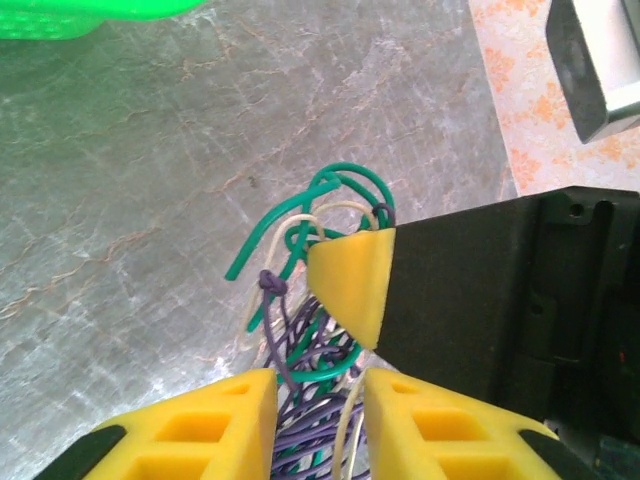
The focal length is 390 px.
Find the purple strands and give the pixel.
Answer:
(270,283)

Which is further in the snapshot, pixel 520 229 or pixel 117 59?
pixel 117 59

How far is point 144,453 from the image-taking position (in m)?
0.059

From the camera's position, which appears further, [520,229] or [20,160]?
[20,160]

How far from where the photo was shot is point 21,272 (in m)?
0.170

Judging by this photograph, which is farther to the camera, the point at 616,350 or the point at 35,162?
the point at 35,162

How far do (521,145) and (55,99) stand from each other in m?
0.548

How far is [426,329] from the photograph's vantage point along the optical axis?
0.103 meters

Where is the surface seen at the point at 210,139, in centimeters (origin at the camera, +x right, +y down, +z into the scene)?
(-6.2, -6.0, 23.1)

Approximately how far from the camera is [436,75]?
391mm

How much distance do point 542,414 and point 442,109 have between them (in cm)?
35.3

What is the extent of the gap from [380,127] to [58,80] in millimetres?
229

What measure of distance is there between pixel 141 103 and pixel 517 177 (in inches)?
20.52

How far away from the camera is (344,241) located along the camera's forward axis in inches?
4.63

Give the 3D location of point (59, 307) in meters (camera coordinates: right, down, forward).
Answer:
(-0.116, 0.030, 0.177)

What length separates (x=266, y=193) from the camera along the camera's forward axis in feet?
0.829

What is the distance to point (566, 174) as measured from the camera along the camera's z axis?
515 mm

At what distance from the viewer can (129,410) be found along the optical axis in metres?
0.192
